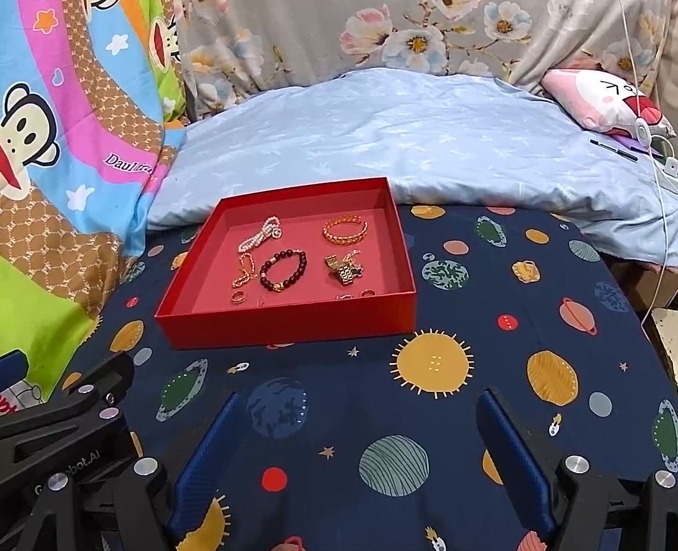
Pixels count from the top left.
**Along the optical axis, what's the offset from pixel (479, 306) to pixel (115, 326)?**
Depth difference is 0.050 m.

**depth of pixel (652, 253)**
About 0.410 m.

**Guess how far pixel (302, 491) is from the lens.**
0.205 m or so.

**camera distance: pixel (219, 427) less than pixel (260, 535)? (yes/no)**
yes

